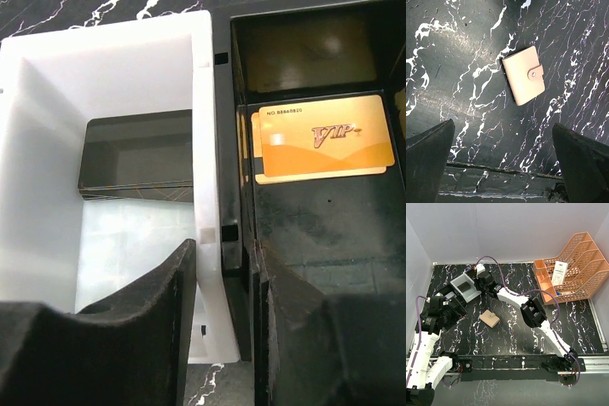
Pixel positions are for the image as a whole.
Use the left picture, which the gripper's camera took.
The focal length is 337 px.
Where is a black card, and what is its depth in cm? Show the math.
Position in the image: (135, 152)
Edge pixels: (134, 115), (135, 198)
Apparent size = sqrt((135 - 134)^2 + (198 - 115)^2) = 83 px
Real size ≈ 5.8 cm
Distance from the camera = focal length * real size / apparent size = 337 * 5.8 / 83 = 23.5 cm
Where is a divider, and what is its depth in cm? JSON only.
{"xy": [208, 197], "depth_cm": 14.5}
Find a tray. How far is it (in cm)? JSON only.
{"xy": [204, 128], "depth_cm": 15.7}
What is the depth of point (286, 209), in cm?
22.0
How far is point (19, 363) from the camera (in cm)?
3.1
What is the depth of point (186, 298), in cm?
10.4
